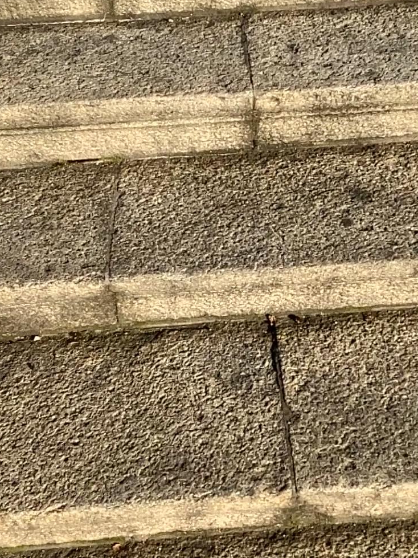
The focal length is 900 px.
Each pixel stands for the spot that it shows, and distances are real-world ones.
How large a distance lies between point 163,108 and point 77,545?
2.41 feet

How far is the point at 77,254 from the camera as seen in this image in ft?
4.73

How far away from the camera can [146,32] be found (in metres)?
1.75

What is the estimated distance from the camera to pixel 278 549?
4.32 ft

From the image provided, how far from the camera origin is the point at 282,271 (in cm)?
138

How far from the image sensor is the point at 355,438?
130 cm

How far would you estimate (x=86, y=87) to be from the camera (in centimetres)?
161

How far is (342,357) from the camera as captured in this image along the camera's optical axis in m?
1.43

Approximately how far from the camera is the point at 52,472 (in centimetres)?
128

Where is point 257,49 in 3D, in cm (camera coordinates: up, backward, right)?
(43, -168, 9)

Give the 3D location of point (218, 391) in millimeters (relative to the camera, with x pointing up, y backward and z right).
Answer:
(-170, -1390, 15)

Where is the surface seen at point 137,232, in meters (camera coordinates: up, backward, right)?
(0.08, -1.48, -0.12)

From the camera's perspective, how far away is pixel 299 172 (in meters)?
1.59
